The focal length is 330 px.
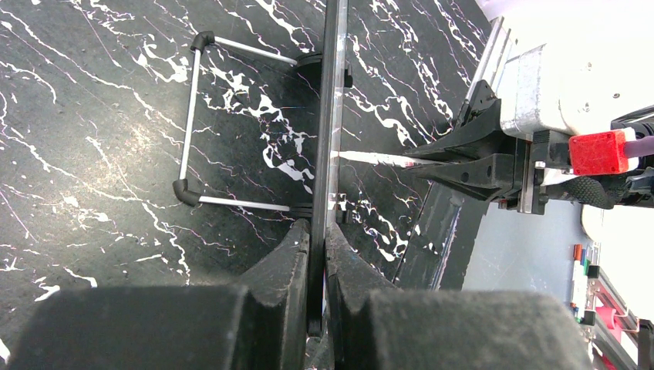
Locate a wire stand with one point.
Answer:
[189,127]

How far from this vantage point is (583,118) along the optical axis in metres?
0.152

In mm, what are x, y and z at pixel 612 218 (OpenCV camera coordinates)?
(759, 78, 855)

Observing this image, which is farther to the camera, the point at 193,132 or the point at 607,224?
the point at 607,224

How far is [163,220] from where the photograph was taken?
264 millimetres

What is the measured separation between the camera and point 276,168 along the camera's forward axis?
328 mm

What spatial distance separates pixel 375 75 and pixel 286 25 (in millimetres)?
132

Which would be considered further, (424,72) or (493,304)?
(424,72)

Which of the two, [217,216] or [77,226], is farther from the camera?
[217,216]

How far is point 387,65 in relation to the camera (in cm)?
44.6

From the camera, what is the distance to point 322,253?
11.9 cm

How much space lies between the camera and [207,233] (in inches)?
11.10

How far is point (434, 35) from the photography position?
0.522 metres

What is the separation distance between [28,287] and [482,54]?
69.2cm

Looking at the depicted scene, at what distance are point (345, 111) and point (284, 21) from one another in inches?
4.60

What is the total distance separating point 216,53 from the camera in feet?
1.015

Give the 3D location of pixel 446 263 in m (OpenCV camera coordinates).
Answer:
(0.173, 0.103, 0.457)

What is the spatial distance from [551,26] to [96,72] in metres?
0.751
